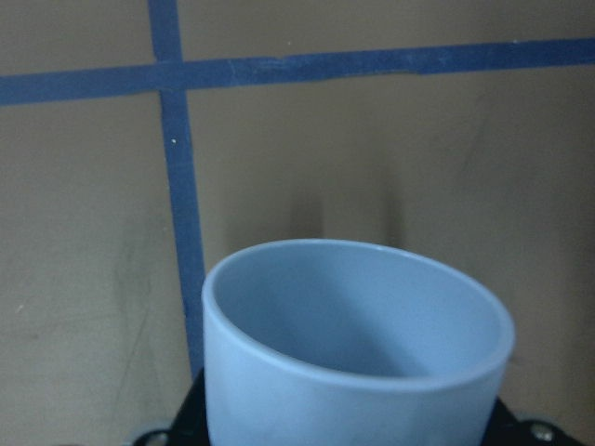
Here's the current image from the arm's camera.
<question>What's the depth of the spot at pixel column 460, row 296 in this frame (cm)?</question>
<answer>about 14.5 centimetres</answer>
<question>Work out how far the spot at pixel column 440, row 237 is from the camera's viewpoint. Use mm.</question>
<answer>about 177 millimetres</answer>
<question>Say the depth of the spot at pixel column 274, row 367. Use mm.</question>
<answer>about 87 millimetres</answer>
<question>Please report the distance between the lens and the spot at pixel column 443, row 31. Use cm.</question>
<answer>about 16.5 centimetres</answer>
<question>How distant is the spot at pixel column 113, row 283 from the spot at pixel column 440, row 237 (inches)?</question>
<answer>about 5.2 inches</answer>
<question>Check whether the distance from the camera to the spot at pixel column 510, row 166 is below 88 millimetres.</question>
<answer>no</answer>
